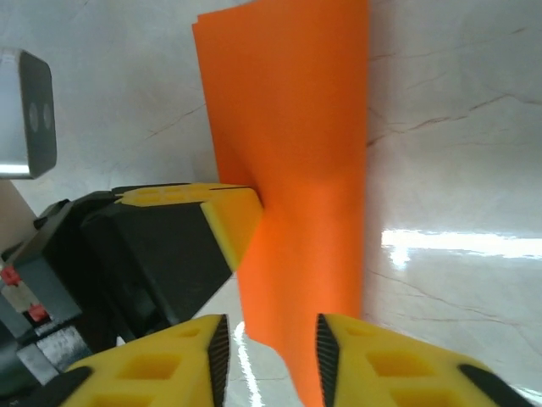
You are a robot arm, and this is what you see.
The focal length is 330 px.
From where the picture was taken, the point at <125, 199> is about 14 cm away.
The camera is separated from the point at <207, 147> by 18 cm.
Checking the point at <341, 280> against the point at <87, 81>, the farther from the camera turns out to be the point at <87, 81>.
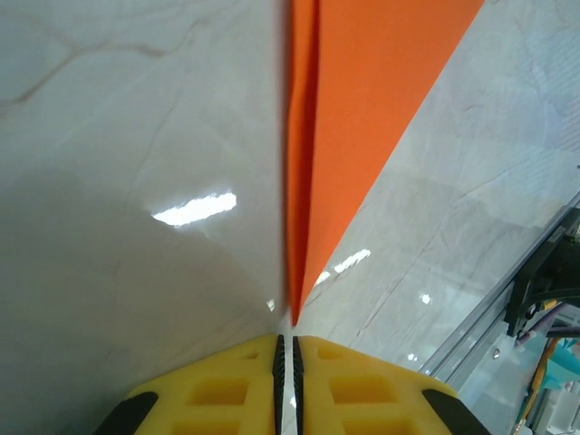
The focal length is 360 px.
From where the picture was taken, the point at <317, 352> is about 8 cm away.
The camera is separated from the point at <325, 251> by 9 cm.
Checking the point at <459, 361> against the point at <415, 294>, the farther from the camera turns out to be the point at <459, 361>.
